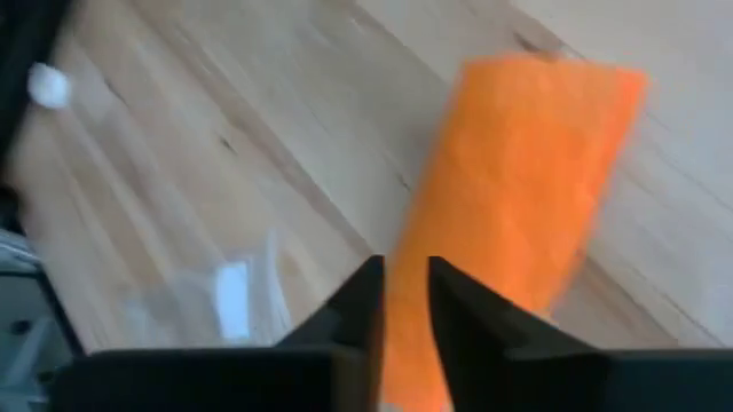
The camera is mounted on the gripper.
How far is the point at column 535, row 74 located from the blurred bandage at pixel column 517, row 182 in centimeters?
4.0 centimetres

Where along the depth axis is the blurred bandage at pixel column 517, row 182, counting from the camera in centimeters?
13.9 centimetres

depth of the point at column 128, row 290
(in centimeters)
28.8 centimetres

Depth ordering question: the point at column 369, row 38 in front of the point at column 700, row 118 relative to the camera? Reply YES or NO.
NO

